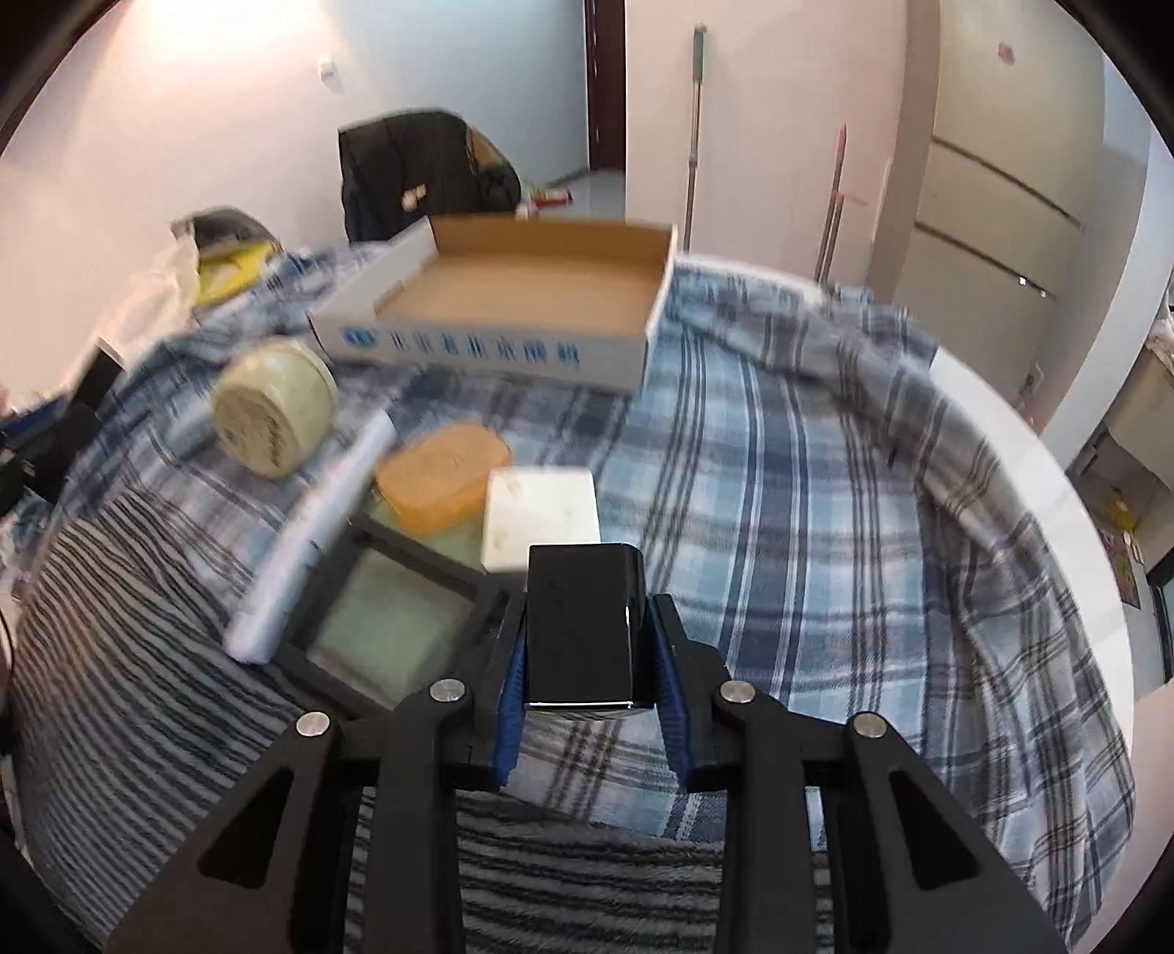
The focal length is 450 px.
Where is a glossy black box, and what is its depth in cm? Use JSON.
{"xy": [584, 623], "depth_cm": 9.9}
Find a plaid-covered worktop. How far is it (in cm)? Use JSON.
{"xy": [807, 470], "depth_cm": 21.9}
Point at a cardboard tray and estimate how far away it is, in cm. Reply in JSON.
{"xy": [513, 293], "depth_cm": 33.3}
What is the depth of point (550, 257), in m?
0.370
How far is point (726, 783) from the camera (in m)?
0.063
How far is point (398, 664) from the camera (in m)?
0.149
